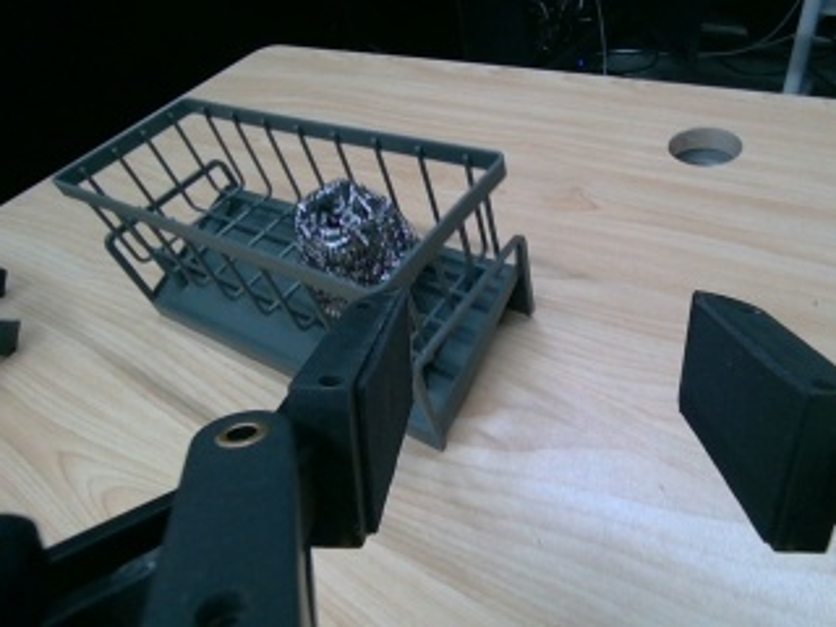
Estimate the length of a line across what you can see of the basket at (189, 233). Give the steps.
Actual size ~ 13.8 cm
Opposite edges: (241, 351), (350, 128)
Size in pixels = sqrt((350 - 241)**2 + (351 - 128)**2) = 248 px
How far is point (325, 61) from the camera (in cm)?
62.5
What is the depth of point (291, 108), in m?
0.556
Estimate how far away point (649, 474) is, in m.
0.243
